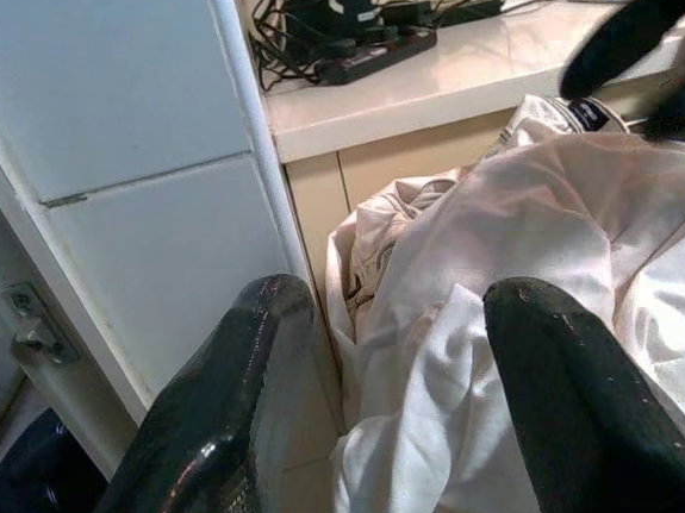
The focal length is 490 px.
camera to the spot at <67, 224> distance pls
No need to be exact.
280 mm
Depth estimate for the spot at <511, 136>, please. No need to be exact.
460 mm
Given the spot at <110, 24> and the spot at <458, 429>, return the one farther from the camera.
the spot at <110, 24>
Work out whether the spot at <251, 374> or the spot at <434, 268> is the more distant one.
the spot at <434, 268>
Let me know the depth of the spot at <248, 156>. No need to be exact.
284 mm
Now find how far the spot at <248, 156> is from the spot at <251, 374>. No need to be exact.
234 mm
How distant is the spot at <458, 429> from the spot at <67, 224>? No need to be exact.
237 mm
